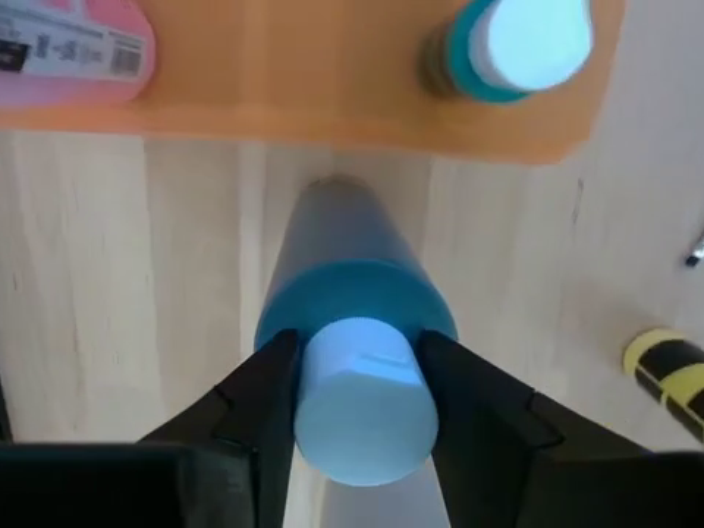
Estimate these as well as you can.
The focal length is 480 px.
> Please tell me the depth of the orange tray seen at (x=280, y=109) as seen from the camera. Measure in m.
0.222 m.
> Tell me the distance from the viewpoint to the pink bottle seen at (x=16, y=52). Measure in m.
0.114 m.
> What's the depth of the small blue-capped bottle seen at (x=521, y=46) in this frame, in m?
0.124 m.
> Depth estimate for the spot at (x=266, y=329), please. Measure in m.
0.107 m.
> For the spot at (x=225, y=31) and the blue bottle seen at (x=352, y=308), how much farther from the camera is the first, in m?
0.106 m.
> What depth does the camera see the spot at (x=431, y=297) at, in m?
0.107 m.
> Estimate the camera's range to the spot at (x=503, y=228). Measure in m.
0.246 m.
> At what distance from the camera does the spot at (x=159, y=38) appear, in m?
0.209 m.
